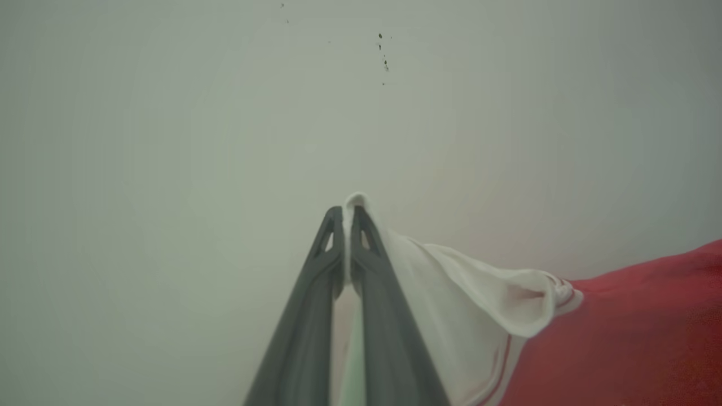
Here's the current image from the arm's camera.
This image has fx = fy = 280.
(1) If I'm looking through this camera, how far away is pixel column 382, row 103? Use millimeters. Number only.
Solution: 309
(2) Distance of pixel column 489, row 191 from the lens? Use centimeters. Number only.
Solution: 28.2
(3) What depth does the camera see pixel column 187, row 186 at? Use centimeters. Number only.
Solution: 23.3
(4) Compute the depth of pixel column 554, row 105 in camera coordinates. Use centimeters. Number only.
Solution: 32.4
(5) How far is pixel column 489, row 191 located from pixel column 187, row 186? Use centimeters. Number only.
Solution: 28.3
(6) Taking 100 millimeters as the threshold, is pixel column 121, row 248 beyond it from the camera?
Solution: Yes
